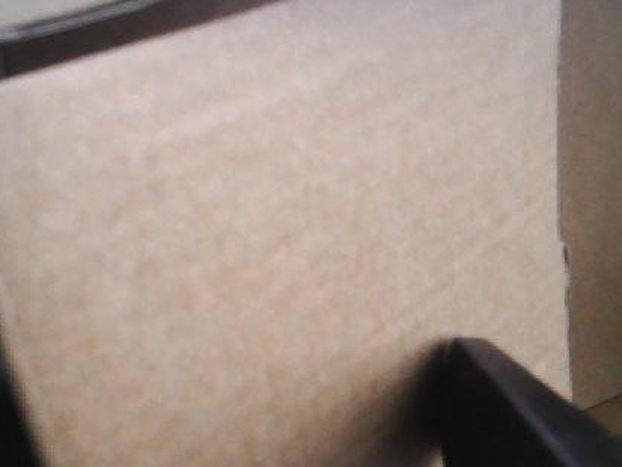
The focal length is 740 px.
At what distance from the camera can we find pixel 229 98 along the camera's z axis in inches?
3.32

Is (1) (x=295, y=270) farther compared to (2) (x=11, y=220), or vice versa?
(1) (x=295, y=270)

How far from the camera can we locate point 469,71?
0.114 meters

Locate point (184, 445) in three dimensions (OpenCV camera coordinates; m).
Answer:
(-0.015, 0.025, 0.090)

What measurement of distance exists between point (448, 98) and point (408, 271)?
2.6 centimetres

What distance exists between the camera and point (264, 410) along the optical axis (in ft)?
0.323

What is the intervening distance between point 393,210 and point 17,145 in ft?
0.187

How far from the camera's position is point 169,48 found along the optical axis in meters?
0.078

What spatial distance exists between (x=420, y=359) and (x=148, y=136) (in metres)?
0.062

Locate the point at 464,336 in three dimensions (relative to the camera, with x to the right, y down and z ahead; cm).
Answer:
(2.4, 1.6, 12.0)

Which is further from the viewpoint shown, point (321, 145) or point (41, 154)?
point (321, 145)

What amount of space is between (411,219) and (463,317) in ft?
0.078

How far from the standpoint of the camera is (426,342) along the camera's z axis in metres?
0.121

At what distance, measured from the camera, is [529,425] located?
0.093 meters

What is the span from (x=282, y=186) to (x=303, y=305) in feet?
0.056

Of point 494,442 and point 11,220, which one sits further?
point 494,442

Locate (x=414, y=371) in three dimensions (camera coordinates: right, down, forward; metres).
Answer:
(0.016, 0.022, 0.120)

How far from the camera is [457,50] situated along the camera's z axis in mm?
111

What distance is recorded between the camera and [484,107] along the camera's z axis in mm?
119

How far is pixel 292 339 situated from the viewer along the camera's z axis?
99mm
